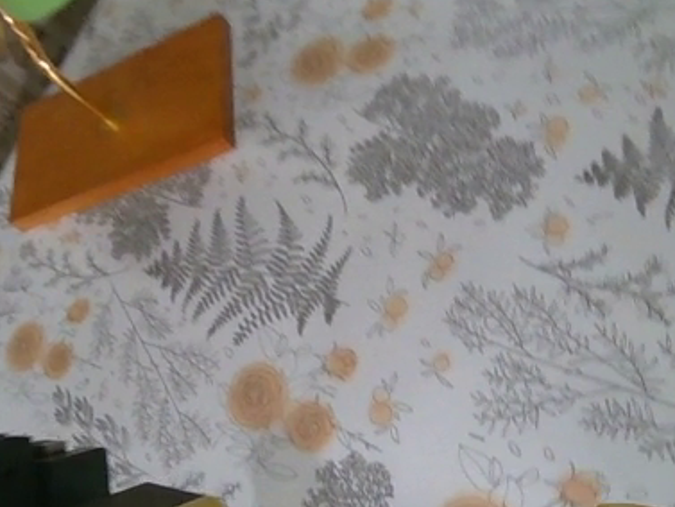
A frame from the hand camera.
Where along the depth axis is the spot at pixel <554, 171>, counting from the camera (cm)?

39.5 cm.

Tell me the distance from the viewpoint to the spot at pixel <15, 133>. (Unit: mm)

700 mm.

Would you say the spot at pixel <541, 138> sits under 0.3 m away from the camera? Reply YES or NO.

NO.

